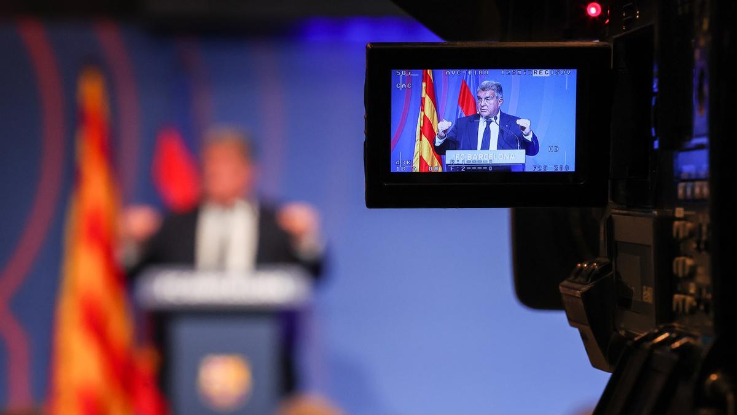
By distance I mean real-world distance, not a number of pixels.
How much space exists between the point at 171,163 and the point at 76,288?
80cm

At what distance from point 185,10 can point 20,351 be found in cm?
188

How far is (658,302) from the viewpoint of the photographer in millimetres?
2445

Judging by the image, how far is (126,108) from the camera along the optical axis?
837 cm

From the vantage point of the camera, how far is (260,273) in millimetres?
8047

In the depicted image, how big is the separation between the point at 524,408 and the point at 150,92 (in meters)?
2.49

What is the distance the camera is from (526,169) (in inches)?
107

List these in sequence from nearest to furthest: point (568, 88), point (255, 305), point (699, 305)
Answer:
point (699, 305) → point (568, 88) → point (255, 305)

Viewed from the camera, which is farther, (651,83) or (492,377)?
(492,377)

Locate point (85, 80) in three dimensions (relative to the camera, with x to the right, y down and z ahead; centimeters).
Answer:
(-142, -64, 839)

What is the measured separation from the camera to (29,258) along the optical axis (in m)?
8.29

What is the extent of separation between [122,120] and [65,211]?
1.76 feet

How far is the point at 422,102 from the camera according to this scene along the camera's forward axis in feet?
8.84

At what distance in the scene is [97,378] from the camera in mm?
7883

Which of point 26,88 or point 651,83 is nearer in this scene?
point 651,83

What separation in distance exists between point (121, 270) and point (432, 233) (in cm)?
160

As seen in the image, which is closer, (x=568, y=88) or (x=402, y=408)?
(x=568, y=88)

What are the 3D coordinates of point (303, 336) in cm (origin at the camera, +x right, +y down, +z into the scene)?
(-33, 65, 839)

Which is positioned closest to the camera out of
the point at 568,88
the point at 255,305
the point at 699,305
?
the point at 699,305

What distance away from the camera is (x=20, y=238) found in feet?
27.2

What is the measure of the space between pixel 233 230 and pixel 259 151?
584mm

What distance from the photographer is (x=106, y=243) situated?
26.6ft

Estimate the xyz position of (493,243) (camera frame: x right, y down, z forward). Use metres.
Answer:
(0.64, 0.18, 8.52)
